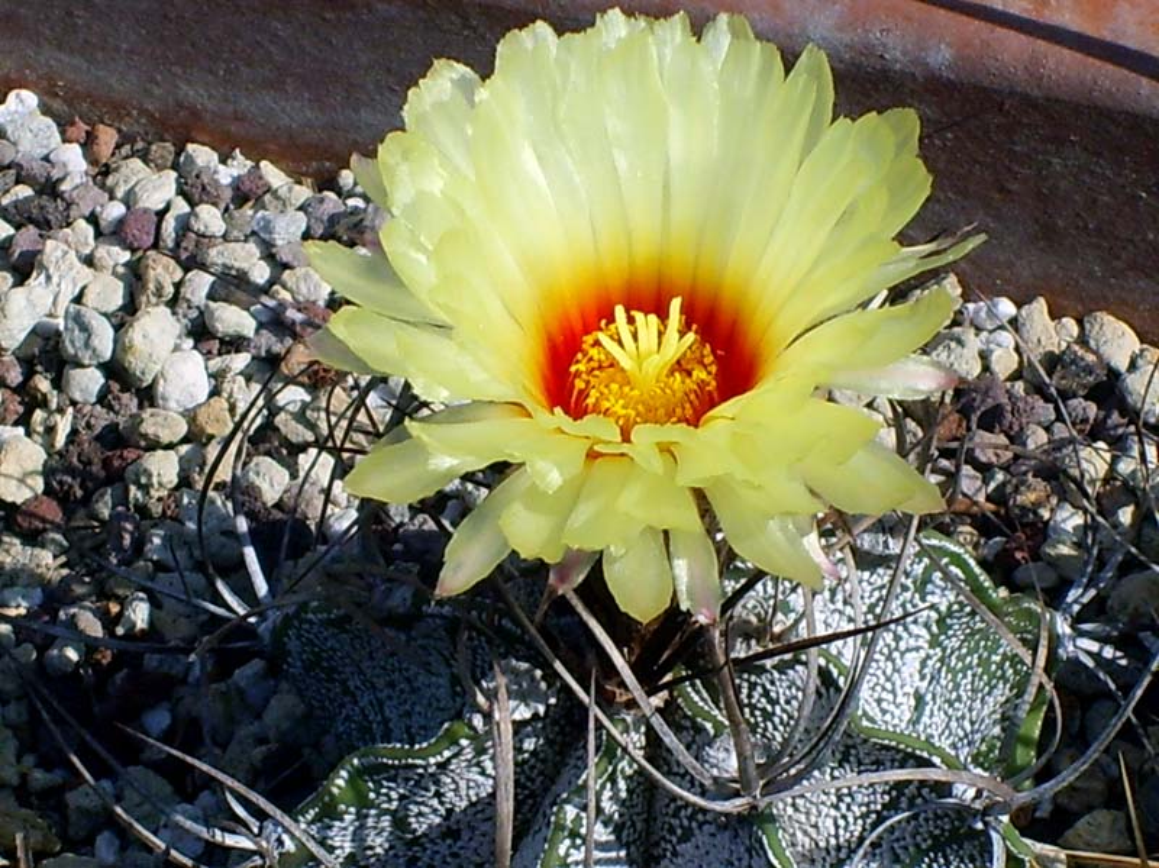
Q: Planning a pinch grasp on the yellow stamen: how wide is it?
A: From the image, the width of the yellow stamen is estimated at 15 millimetres.
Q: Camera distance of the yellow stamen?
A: In this image, the depth of the yellow stamen is roughly 274 millimetres.
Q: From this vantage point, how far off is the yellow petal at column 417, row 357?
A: Relative to the camera, the yellow petal at column 417, row 357 sits at a depth of 247 millimetres.
